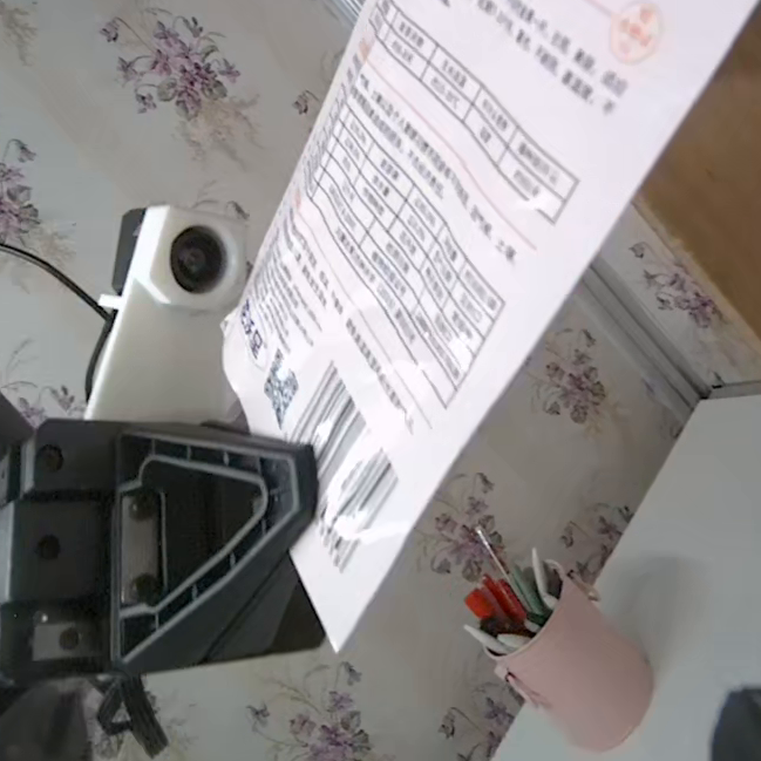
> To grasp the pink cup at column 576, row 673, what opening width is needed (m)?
I'd put it at 0.115 m.
